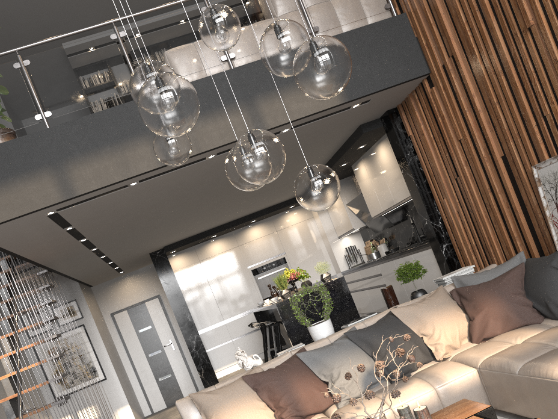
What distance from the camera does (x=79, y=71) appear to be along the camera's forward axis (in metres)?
4.72

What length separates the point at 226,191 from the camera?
21.5ft

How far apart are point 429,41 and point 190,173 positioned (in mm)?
2480

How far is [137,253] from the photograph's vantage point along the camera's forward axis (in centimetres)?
830

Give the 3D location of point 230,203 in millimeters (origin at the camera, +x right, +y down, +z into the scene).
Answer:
(-673, -70, 7438)

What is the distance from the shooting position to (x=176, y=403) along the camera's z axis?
3804 mm

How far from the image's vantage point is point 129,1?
8249mm

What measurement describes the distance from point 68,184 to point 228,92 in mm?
1577

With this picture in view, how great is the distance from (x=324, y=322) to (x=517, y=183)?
1.99m

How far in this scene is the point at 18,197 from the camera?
4.33m

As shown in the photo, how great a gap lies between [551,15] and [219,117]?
8.42 ft

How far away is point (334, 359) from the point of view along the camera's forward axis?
3.72m

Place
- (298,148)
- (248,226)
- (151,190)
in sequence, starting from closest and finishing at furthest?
(151,190)
(298,148)
(248,226)

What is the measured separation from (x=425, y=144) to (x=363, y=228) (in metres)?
3.73

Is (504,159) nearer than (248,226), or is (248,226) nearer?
(504,159)

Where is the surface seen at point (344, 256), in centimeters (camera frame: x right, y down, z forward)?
(116, 82, 928)

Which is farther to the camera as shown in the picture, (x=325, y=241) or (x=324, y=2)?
(x=325, y=241)

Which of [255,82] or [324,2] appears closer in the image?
[255,82]

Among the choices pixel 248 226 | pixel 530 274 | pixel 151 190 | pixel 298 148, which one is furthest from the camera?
pixel 248 226

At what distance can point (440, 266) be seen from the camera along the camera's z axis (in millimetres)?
5876

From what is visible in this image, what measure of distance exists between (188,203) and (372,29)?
2.72 metres

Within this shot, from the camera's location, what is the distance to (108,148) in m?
4.54

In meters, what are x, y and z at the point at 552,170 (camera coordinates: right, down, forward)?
(2.05, -0.28, 4.07)
